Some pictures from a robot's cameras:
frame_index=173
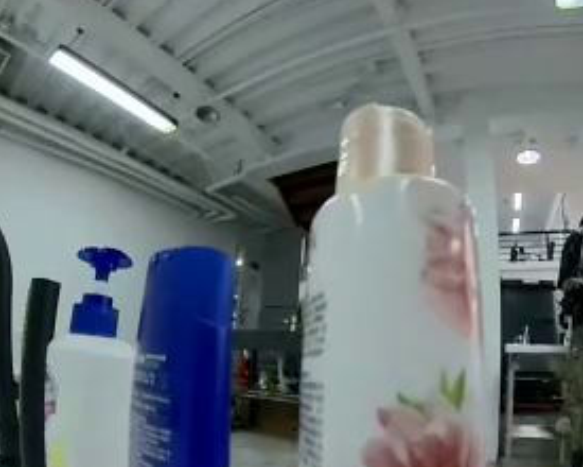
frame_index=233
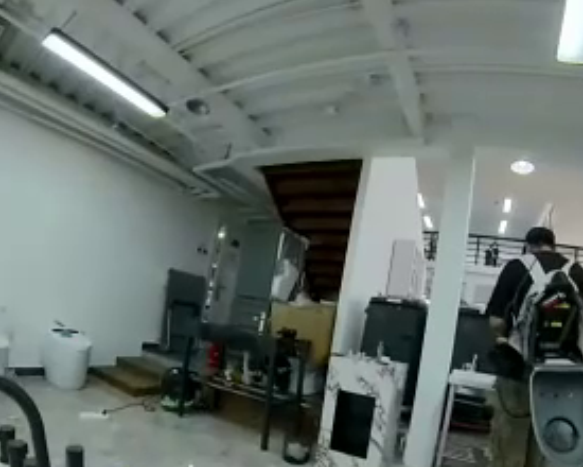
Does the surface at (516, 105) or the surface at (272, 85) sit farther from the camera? the surface at (272, 85)
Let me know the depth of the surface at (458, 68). 2.08m
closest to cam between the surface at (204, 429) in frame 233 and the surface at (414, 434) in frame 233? the surface at (414, 434) in frame 233
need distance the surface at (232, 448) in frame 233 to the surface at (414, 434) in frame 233 1.37m
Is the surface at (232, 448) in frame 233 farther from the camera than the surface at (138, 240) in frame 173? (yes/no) no
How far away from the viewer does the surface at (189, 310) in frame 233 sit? 4.52m
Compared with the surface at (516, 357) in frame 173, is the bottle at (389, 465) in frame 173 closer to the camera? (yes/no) yes
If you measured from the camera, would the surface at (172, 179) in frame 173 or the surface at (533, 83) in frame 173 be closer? the surface at (533, 83) in frame 173
